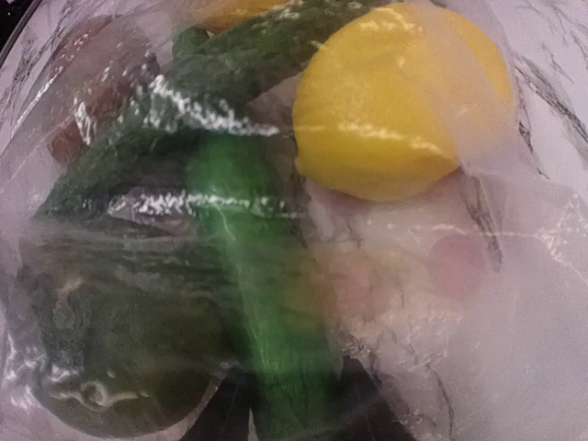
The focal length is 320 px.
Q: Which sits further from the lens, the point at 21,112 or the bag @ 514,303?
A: The point at 21,112
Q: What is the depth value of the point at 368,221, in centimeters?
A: 12.0 cm
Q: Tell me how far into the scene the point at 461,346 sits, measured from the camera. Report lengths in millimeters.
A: 99 mm
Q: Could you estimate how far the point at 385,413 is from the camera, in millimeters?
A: 64 mm
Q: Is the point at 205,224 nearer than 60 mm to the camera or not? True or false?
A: False
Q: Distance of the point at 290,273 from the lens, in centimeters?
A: 11.1 cm
